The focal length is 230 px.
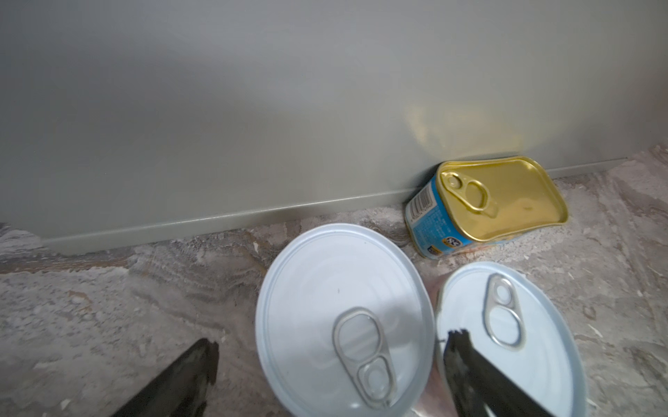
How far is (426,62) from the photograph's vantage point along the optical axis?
87 mm

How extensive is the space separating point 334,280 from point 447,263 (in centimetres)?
12.8

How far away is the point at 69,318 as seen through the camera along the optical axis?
125mm

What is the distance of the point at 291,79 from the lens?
0.08 metres

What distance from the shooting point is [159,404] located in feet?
0.21

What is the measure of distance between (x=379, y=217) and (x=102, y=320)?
0.606 ft

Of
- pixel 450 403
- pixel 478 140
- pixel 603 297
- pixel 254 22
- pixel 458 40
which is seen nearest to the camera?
pixel 254 22

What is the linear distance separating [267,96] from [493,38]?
0.278 ft

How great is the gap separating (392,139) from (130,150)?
115mm

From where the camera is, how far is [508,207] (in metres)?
0.16

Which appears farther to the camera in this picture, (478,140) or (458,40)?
(478,140)

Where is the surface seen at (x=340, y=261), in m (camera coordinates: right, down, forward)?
(0.006, 0.020, 0.106)

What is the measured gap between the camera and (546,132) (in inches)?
6.40

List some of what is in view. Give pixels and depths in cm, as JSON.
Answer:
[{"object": "pink can", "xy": [506, 325], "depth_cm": 11.2}, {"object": "white-topped yellow can", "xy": [343, 307], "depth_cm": 9.9}]

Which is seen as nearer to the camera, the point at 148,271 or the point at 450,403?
the point at 450,403

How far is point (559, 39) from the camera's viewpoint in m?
0.09

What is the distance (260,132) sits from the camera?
9.6cm

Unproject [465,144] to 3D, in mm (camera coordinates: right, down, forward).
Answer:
(88, -42, 149)
